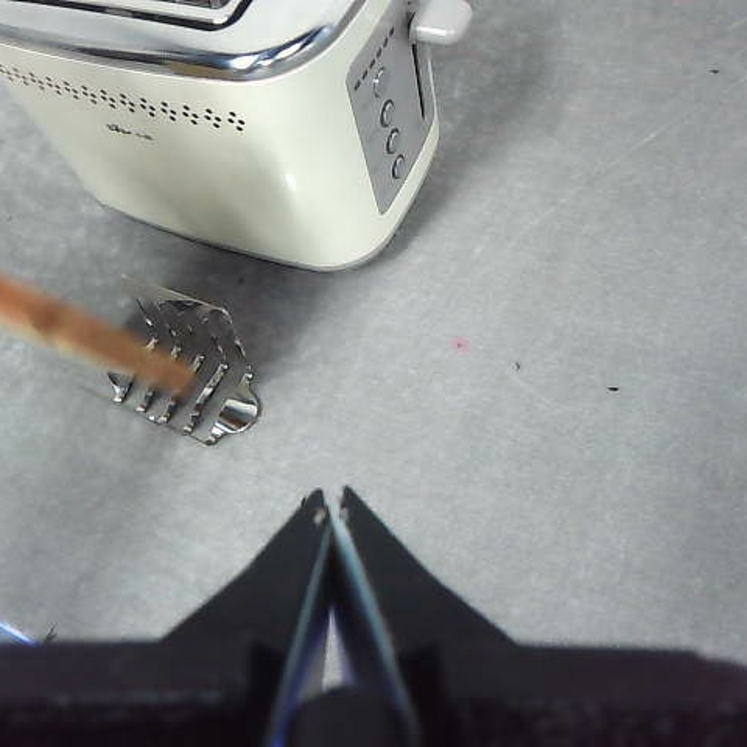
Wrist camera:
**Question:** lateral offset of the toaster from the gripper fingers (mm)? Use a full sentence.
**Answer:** I need to move sideways to line up with the toaster, and the move is 33 mm to the left.

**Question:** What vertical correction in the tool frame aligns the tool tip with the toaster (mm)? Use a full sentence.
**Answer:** In the eye-in-hand camera, the up/down gap between the gripper's aim and the toaster is 59 mm up.

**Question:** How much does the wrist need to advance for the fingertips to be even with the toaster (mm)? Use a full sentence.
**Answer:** To be level with the toaster, the gripper must still advance 251 mm.

